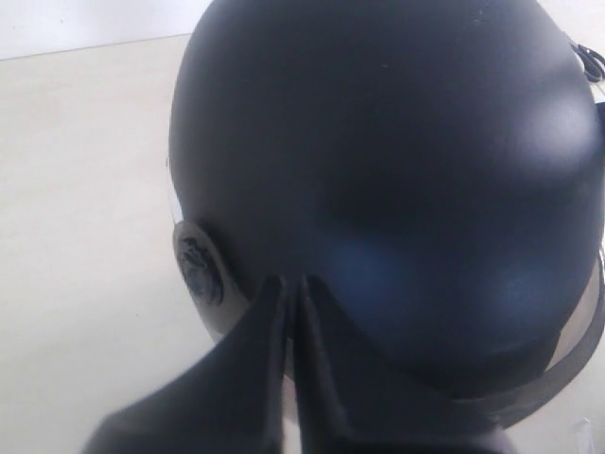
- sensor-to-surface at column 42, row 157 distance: 54.6cm
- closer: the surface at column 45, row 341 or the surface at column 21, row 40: the surface at column 45, row 341
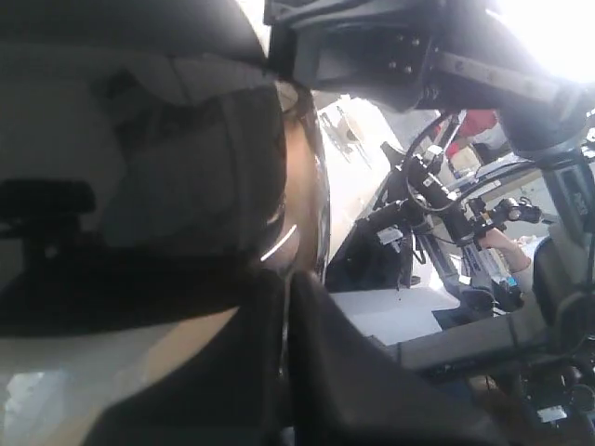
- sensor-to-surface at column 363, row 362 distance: 7.4cm
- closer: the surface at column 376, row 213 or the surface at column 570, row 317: the surface at column 570, row 317
